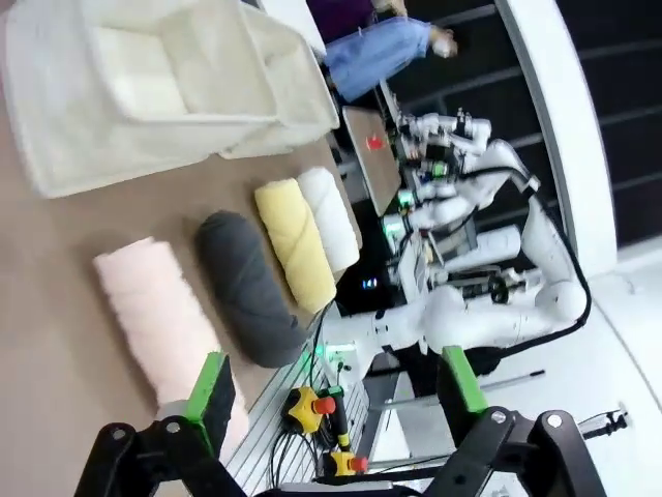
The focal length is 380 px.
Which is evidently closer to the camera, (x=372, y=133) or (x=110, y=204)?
(x=110, y=204)

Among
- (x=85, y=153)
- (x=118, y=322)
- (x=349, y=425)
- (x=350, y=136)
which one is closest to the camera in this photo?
(x=85, y=153)

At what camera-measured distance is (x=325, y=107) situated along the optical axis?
0.732 m

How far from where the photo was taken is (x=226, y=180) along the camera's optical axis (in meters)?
0.542

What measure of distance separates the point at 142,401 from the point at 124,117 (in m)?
0.255

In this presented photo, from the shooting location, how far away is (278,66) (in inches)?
28.06

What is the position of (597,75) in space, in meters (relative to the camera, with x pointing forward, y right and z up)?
(2.951, 2.838, 1.906)

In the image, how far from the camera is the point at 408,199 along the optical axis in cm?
247.2

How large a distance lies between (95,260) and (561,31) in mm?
4360

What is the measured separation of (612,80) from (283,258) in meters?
4.299

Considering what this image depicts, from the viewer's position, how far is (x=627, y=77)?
2.824 metres

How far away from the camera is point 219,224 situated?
1.387 feet

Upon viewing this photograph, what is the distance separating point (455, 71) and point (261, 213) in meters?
3.803

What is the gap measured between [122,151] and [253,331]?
260mm

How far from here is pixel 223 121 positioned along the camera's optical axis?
332 millimetres

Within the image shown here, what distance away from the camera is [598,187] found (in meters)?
3.404

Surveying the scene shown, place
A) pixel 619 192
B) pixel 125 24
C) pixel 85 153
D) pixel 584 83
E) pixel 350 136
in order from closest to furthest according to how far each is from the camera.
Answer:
pixel 85 153 < pixel 125 24 < pixel 350 136 < pixel 584 83 < pixel 619 192

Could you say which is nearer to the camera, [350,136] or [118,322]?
[118,322]

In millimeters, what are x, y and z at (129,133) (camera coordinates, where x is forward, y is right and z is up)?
(241, -148, 89)

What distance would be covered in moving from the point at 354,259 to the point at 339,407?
15.33 inches

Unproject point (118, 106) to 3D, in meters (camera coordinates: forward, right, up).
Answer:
(0.210, -0.142, 0.099)

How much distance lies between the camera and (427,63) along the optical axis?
3.603 meters

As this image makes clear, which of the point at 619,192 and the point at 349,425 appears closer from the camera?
the point at 349,425
